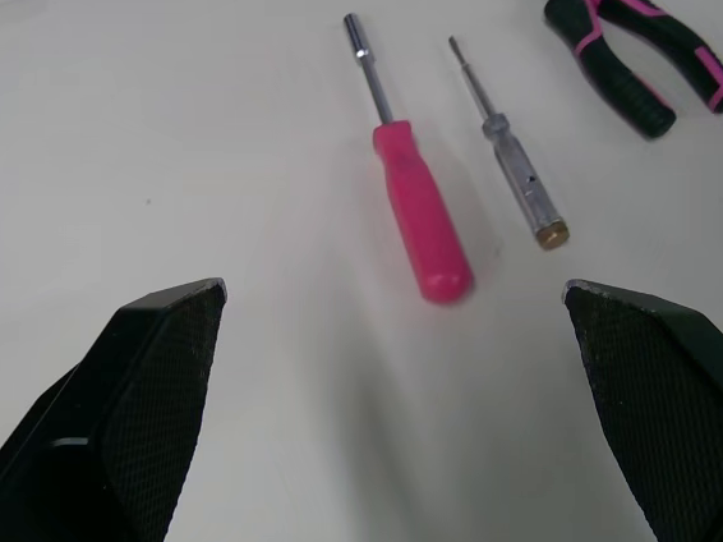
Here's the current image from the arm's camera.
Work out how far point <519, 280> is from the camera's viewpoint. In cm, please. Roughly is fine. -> 21 centimeters.
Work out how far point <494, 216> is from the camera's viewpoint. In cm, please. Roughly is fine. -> 22 centimeters.
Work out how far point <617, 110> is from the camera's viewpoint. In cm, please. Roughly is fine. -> 23 centimeters.
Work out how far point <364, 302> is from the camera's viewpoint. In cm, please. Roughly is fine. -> 20 centimeters.
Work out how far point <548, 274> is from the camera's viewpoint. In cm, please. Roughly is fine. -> 21 centimeters.
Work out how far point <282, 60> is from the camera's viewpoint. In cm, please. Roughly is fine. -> 26 centimeters.
